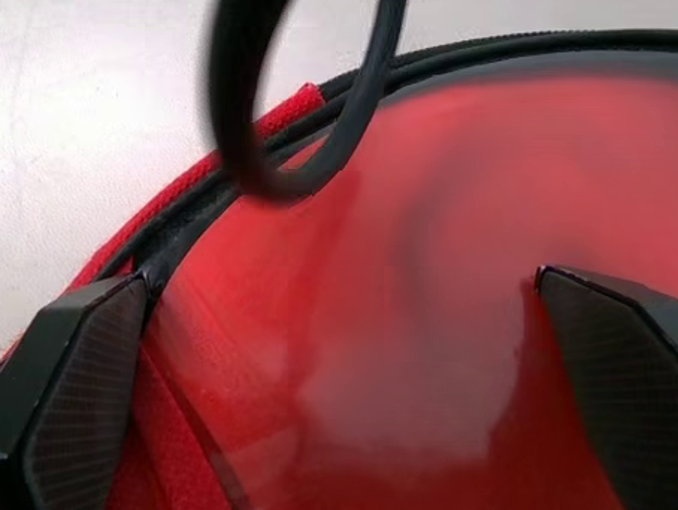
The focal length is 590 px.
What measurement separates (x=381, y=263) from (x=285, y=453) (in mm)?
36

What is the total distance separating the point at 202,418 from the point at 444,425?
38mm

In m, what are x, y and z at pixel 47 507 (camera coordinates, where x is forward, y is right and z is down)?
(0.061, -0.031, 0.027)

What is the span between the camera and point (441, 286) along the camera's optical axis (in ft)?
0.34

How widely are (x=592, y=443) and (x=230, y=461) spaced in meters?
0.05

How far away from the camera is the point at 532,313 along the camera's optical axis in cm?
10.5

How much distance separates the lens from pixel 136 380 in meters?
0.09

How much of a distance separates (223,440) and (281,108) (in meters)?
0.06

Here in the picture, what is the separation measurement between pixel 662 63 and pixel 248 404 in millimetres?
113

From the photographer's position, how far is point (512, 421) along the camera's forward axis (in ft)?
0.31

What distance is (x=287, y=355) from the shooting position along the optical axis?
0.317ft

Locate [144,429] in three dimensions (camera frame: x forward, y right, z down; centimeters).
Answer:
(8.6, -2.9, 2.6)

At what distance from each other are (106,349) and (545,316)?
0.07 meters

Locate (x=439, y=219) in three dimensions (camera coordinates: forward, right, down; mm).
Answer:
(109, 18, -7)

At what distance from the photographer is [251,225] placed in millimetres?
105

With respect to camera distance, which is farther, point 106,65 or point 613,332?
point 106,65

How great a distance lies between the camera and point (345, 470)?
3.52 inches

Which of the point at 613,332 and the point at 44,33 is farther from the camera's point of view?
the point at 44,33

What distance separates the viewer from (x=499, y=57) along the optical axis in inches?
4.94

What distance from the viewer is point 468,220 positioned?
0.11 meters

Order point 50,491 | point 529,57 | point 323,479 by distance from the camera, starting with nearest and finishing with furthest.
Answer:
1. point 50,491
2. point 323,479
3. point 529,57

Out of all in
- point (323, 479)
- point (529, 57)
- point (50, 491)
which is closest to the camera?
point (50, 491)

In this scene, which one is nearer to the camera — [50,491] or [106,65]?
[50,491]
